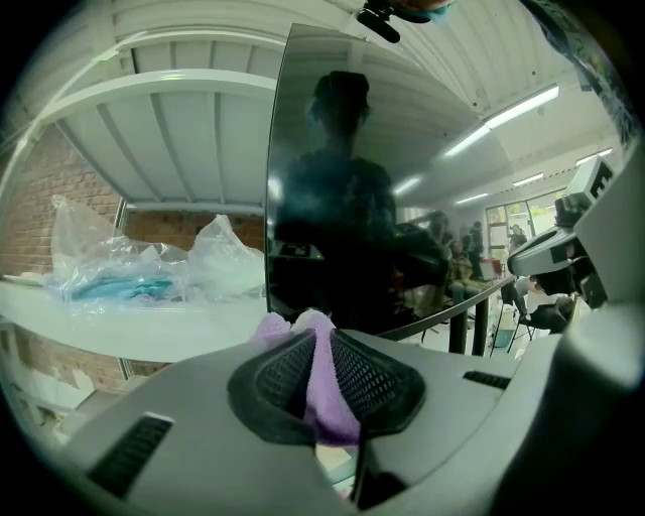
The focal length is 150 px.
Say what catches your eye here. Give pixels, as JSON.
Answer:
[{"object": "cloth", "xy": [329, 408]}]

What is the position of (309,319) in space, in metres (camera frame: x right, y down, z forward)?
(-0.010, 0.049, 0.111)

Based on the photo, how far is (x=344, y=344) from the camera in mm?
89

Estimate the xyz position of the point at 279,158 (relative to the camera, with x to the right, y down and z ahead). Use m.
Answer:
(-0.034, -0.078, 0.106)

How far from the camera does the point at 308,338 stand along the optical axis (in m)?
0.098

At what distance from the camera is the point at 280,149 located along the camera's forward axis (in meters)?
0.106

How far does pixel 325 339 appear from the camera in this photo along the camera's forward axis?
0.346 feet

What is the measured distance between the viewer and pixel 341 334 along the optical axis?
0.097m

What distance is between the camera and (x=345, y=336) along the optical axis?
0.307 feet

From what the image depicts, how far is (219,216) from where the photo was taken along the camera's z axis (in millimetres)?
254

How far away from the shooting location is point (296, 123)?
10.8cm
